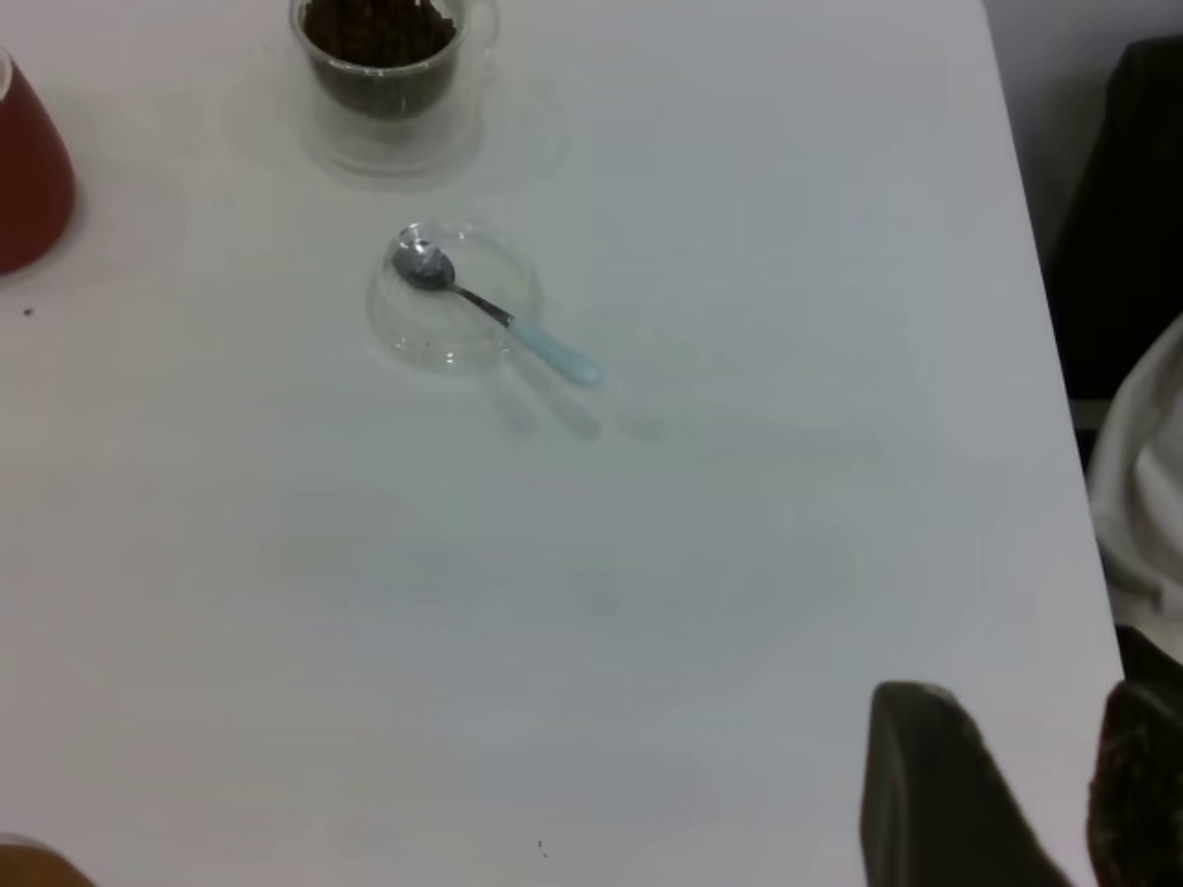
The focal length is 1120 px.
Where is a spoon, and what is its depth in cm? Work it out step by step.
Location: (426, 267)
Edges: (400, 249), (598, 382)
Apparent size = sqrt((598 - 400)**2 + (382 - 249)**2) = 239 px
Physical size ~ 12.7 cm
Distance = focal length * physical size / apparent size = 1120 * 12.7 / 239 = 59.5 cm
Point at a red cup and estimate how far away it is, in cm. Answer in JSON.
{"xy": [34, 161], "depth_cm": 51.9}
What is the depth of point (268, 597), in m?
0.484
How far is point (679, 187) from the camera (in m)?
0.625
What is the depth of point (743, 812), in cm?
45.3
